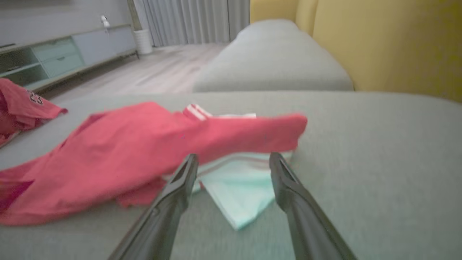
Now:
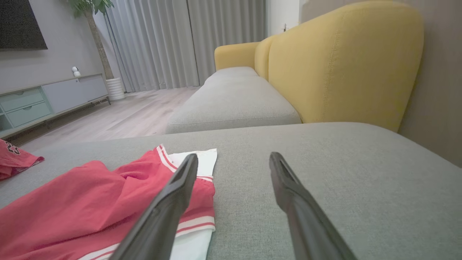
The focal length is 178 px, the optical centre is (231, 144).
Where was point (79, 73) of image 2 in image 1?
[108, 24]
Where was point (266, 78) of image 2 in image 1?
[310, 33]
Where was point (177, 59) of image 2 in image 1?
[207, 9]
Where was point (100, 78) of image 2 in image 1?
[128, 29]
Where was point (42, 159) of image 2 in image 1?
[66, 111]
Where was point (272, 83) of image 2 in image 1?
[317, 41]
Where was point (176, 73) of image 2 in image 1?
[206, 26]
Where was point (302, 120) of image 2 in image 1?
[355, 86]
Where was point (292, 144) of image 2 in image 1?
[353, 117]
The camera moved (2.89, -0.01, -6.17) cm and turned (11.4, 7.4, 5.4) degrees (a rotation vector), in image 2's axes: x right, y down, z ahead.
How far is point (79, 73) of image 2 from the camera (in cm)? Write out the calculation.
Same point in image 1: (108, 24)
Lens distortion: small
Corrected for the turn = (108, 24) rotated by (-11.4, -7.4, -5.4) degrees = (77, 73)
Disparity in x = 77 − 79 = -2 px, too small to triangulate
Depth by eye ≈ 269.0 cm
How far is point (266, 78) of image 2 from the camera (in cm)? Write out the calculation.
Same point in image 1: (310, 33)
Lens distortion: small
Corrected for the turn = (310, 33) rotated by (-11.4, -7.4, -5.4) degrees = (270, 76)
Disparity in x = 270 − 266 = 4 px, too small to triangulate
Depth by eye ≈ 166.9 cm
